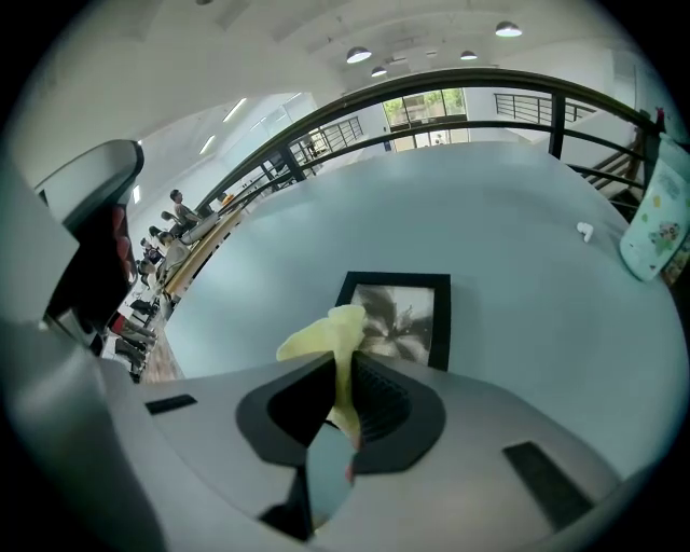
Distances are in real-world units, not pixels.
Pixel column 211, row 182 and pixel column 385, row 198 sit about 276.3 inches from each other.
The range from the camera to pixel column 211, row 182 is 174.2 inches.
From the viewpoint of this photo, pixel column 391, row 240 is 8.6 inches away.
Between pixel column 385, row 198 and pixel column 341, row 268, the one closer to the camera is pixel column 341, row 268.
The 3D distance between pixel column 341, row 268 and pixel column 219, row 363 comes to 9.4 inches.
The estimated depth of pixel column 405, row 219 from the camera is 9.4 inches.
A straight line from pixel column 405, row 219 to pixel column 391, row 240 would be 2.1 inches long.
